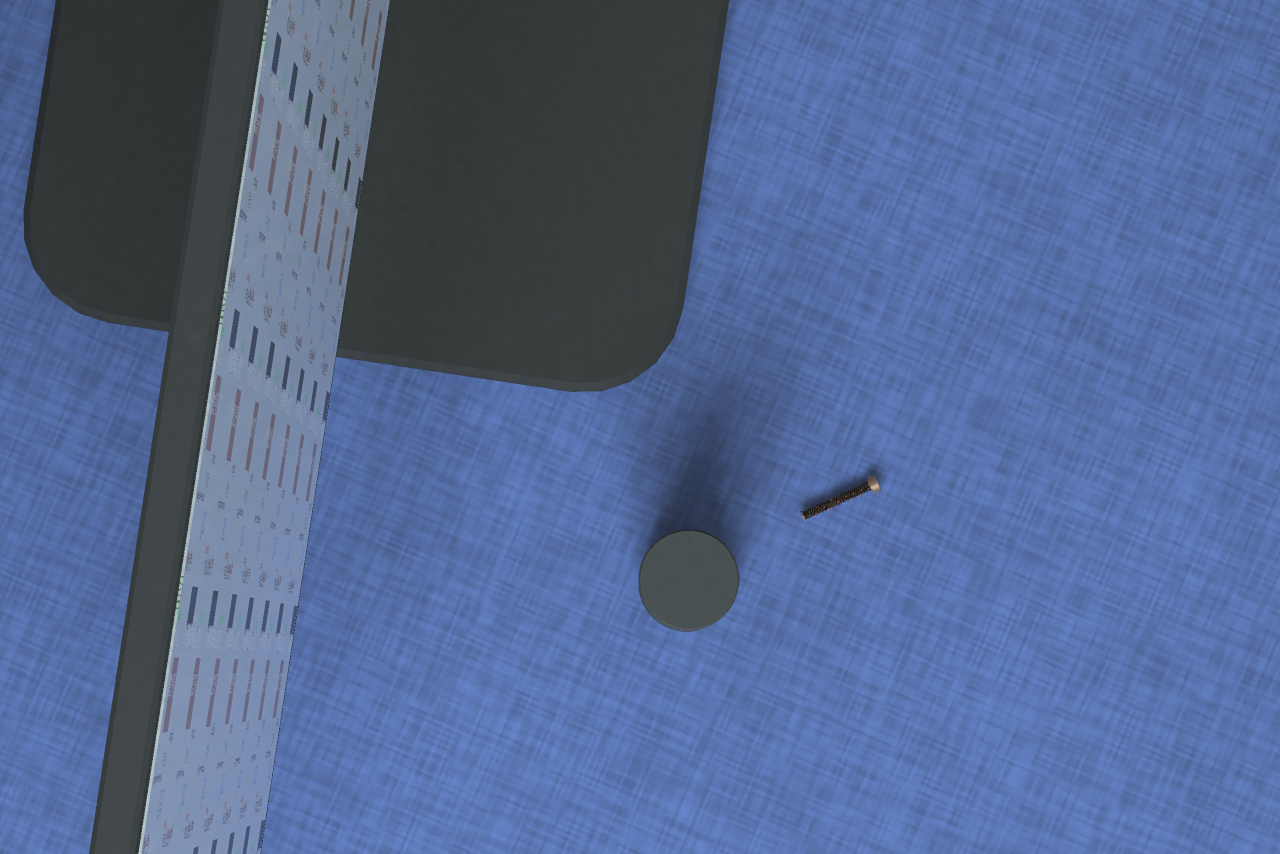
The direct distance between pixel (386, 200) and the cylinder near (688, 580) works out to 0.4 feet.
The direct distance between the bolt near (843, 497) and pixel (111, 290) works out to 0.6 feet.
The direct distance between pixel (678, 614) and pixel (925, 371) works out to 0.4 feet.
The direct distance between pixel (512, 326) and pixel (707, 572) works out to 0.3 feet.
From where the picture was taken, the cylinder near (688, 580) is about 4.6 feet away.
